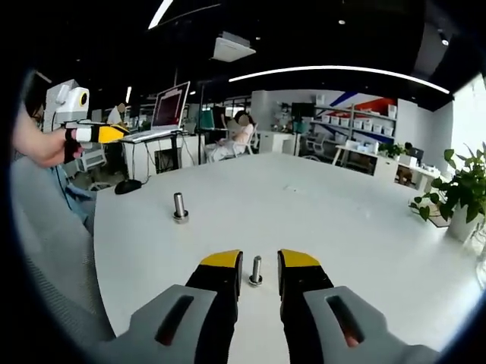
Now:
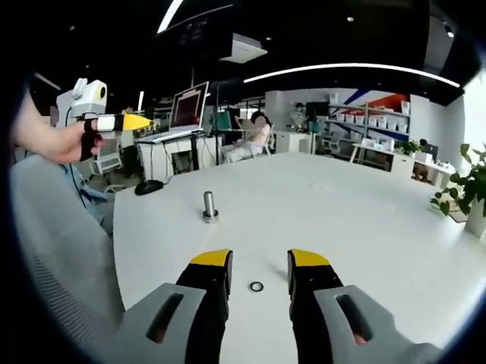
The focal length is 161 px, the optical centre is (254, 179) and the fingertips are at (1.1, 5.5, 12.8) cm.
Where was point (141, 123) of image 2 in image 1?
[115, 135]
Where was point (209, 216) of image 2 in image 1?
[179, 216]
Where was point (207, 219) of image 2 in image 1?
[178, 219]
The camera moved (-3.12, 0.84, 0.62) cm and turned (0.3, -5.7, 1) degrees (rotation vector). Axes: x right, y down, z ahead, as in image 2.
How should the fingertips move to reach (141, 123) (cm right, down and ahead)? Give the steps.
Match in image 1: (115, 135)
Lens distortion: too large to triangulate
Estimated depth ≈ 21.1 cm
Right of the camera ≈ -19.2 cm
Down from the camera ≈ -9.6 cm
From the fingertips = (right, down, depth) − fingertips = (-19.2, -9.6, 21.1) − (1.1, 5.5, 12.8) = (-20.3, -15.1, 8.3) cm
Is that point where the fingertips would close? no
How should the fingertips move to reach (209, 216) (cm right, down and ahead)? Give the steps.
Match in image 1: (179, 216)
Lens distortion: too large to triangulate
Estimated depth ≈ 31.2 cm
Right of the camera ≈ -9.3 cm
Down from the camera ≈ 7.6 cm
From the fingertips = (right, down, depth) − fingertips = (-9.3, 7.6, 31.2) − (1.1, 5.5, 12.8) = (-10.4, 2.1, 18.4) cm
Is that point where the fingertips would close? no
